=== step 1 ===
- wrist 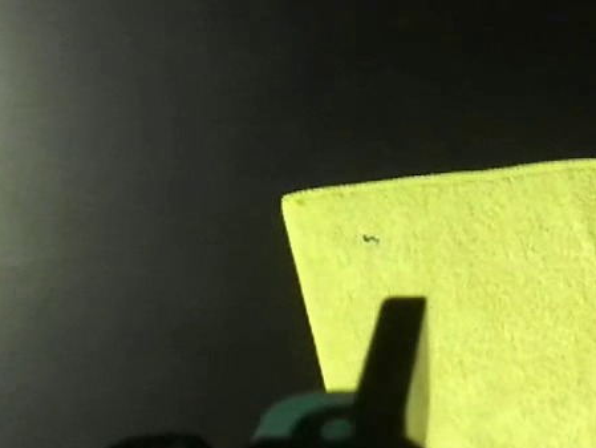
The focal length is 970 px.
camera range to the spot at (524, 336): 58.8 centimetres
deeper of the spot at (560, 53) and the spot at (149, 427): The spot at (149, 427)
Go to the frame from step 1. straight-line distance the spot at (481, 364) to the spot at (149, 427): 21.1 centimetres
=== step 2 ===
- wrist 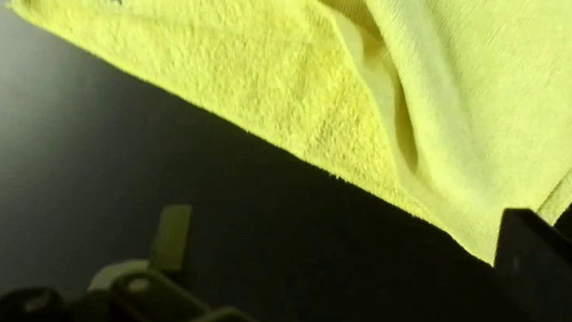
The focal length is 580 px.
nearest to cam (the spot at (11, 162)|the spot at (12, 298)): The spot at (12, 298)
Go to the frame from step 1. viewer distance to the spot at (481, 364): 60.1 centimetres
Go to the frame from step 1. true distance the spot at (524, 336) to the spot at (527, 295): 2.9 centimetres
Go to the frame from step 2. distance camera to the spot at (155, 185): 36.8 centimetres
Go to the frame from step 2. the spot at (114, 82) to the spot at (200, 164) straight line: 7.3 centimetres
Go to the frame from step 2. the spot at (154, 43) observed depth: 32.2 centimetres
